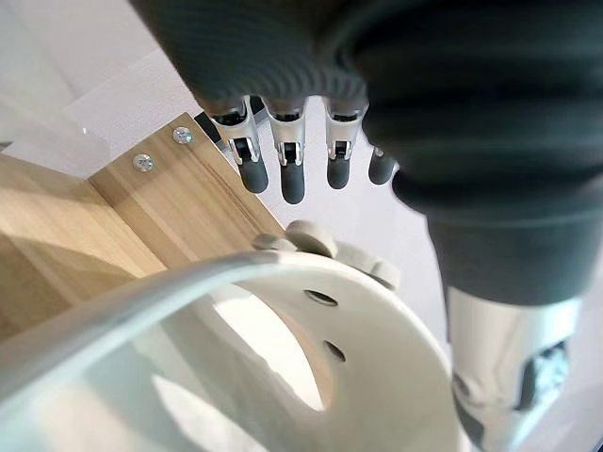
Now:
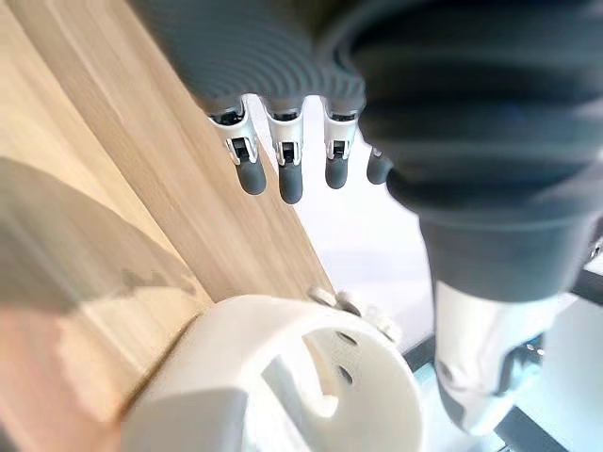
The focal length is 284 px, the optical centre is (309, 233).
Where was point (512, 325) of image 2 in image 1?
on the gripper
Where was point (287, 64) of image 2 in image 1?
on the gripper
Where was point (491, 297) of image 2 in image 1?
on the gripper
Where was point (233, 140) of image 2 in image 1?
on the gripper
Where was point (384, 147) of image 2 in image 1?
on the gripper
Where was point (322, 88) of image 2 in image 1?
on the gripper
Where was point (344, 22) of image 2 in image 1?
on the gripper
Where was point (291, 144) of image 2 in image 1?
on the gripper
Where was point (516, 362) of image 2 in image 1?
on the gripper
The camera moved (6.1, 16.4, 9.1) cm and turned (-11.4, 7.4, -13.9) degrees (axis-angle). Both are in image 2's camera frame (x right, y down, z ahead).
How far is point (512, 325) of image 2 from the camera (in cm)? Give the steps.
Same point in image 1: it moves with the camera, so can't triangulate
Depth ≈ 6.7 cm
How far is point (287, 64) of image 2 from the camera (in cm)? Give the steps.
Same point in image 1: it moves with the camera, so can't triangulate
Depth ≈ 6.3 cm
